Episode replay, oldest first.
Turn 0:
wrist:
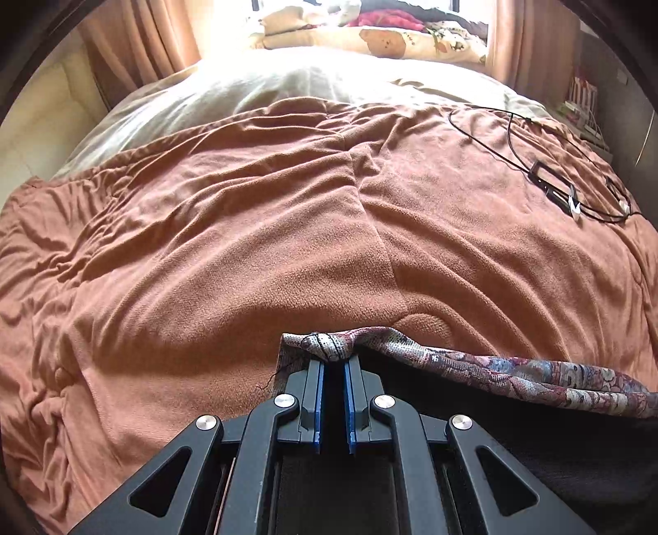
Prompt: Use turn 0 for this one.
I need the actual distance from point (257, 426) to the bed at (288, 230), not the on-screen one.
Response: about 17 centimetres

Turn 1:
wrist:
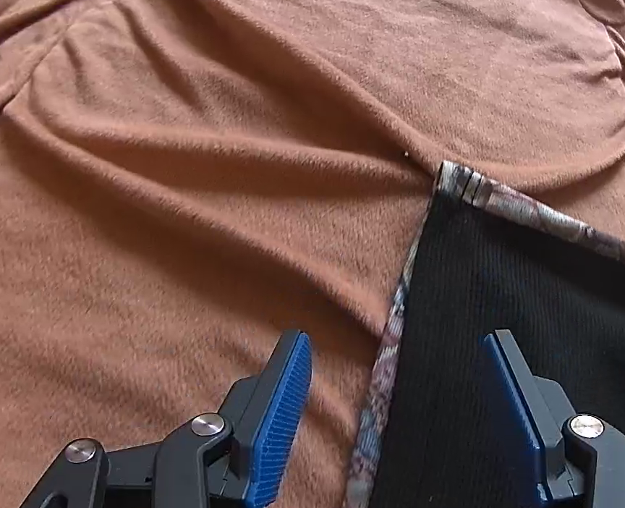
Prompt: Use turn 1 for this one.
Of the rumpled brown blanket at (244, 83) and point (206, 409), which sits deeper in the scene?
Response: the rumpled brown blanket at (244, 83)

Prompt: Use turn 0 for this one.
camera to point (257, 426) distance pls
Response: about 6 centimetres

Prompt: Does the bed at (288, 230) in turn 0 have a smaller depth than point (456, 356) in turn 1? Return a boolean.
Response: false

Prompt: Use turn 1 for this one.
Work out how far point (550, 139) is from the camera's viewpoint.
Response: about 23 centimetres

